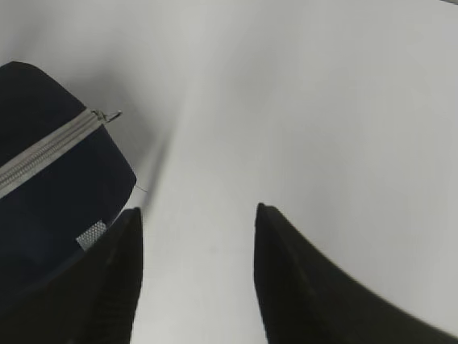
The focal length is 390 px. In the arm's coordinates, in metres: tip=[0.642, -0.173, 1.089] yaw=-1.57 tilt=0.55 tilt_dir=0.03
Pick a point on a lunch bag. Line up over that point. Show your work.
Lunch bag: pixel (15, 248)
Where the gripper would land: (199, 210)
Gap right in the image ≈ -0.119 m
Gap up in the image ≈ -0.019 m
Image right, in the arm's axes = (cos(yaw), sin(yaw)) = (cos(-1.57), sin(-1.57)) = (0.001, -1.000)
Image up, in the arm's axes = (-sin(yaw), cos(yaw)) = (1.000, 0.001)
Move = gap right × image right + gap up × image up = -0.119 × (0.001, -1.000) + (-0.019) × (1.000, 0.001) = (-0.019, 0.119) m
Target = tip + move = (0.642, -0.173) + (-0.019, 0.119) = (0.623, -0.054) m
Length of the move = √((-0.019)² + 0.119²) = 0.121 m
Lined up to begin with (within 0.02 m)? 0.121 ≥ 0.02, so no
